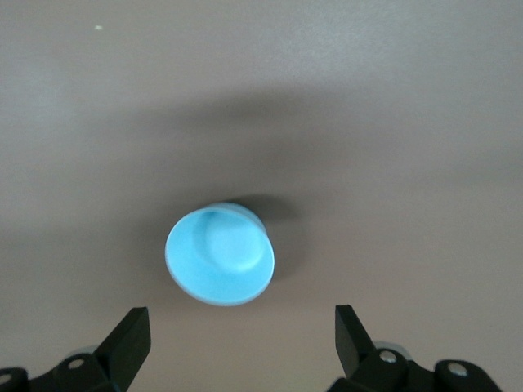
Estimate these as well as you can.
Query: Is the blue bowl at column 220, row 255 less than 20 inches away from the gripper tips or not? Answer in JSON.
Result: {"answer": true}
